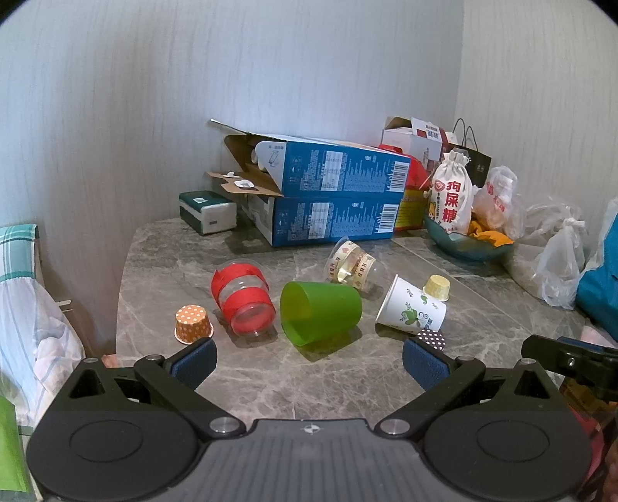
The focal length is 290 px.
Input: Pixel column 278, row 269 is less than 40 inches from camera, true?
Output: yes
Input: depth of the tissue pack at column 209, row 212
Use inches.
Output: 21.2 inches
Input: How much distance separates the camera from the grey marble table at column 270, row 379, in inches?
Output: 10.8 inches
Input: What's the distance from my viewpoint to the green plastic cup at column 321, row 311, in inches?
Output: 11.6 inches
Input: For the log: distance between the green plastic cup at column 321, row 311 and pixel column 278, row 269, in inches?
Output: 7.5 inches
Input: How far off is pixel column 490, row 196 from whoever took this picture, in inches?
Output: 21.2 inches
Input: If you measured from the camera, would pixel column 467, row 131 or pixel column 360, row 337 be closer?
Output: pixel column 360, row 337
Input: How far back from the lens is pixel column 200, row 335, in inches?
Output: 11.8 inches
